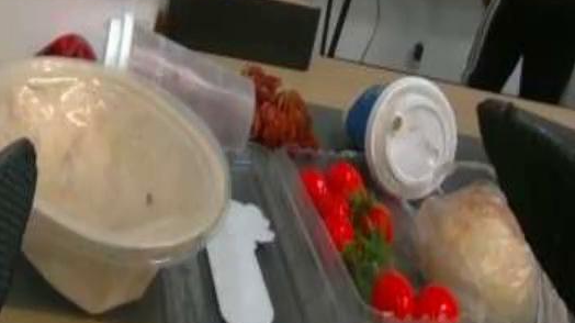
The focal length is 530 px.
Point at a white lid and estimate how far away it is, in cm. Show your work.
Pixel: (412, 143)
Endpoints: (368, 134), (456, 141)
Apparent span = sqrt((456 - 368)^2 + (141 - 134)^2) = 88 px
Actual span ≈ 7.9 cm
Distance = focal length * actual span / apparent span = 530 * 7.9 / 88 = 47.6 cm
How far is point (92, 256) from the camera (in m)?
0.234
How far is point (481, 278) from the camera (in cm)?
33.8
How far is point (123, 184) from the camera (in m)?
0.357
